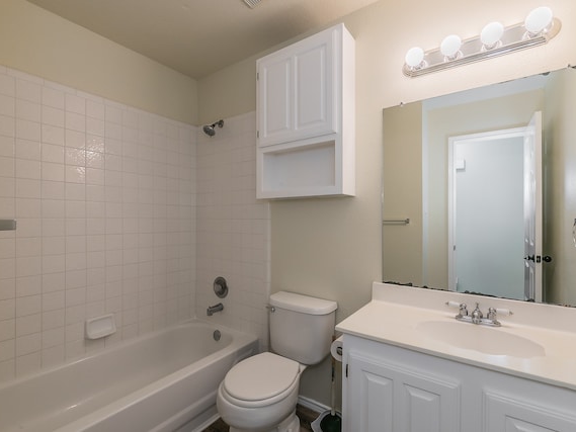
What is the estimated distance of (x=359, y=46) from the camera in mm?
1717

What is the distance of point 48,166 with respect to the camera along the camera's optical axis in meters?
1.74

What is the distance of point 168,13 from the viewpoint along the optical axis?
178 cm

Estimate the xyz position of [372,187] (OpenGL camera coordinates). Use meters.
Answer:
(0.49, 0.17, -1.68)

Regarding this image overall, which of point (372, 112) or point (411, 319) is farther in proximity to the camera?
point (372, 112)

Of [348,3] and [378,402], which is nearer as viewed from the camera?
[378,402]

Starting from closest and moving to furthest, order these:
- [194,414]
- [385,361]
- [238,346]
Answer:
[385,361] < [194,414] < [238,346]

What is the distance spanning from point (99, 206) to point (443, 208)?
85.2 inches

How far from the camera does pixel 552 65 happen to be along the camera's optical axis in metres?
1.25

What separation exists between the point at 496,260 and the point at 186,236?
2202mm

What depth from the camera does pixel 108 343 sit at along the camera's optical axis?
6.57ft

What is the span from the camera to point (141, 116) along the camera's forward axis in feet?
7.27

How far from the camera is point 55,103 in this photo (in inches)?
69.8

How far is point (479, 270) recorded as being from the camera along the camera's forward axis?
1.41 m

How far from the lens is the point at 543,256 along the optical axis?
1268 millimetres

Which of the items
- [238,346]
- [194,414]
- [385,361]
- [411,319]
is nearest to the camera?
[385,361]

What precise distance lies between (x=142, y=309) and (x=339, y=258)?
1.56 metres

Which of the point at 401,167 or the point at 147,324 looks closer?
the point at 401,167

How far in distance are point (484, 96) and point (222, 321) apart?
2.29 metres

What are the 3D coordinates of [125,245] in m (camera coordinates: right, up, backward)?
(-1.20, -0.22, -2.11)

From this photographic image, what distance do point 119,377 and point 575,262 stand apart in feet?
8.73

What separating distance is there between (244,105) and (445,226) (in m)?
1.66

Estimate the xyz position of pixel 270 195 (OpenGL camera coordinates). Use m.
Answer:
(-0.11, 0.13, -1.88)
